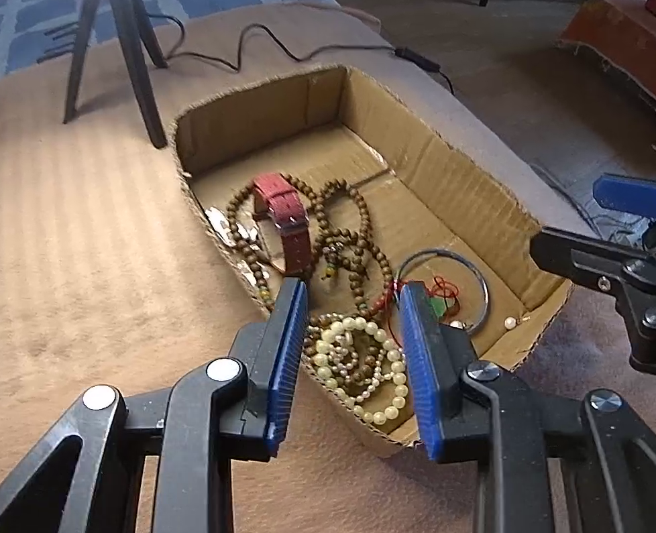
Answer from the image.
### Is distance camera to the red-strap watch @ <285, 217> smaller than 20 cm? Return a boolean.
False

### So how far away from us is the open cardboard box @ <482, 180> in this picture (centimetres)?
27.4

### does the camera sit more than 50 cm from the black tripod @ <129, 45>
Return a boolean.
False

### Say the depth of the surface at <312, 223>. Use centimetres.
30.3

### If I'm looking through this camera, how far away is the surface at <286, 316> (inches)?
4.2

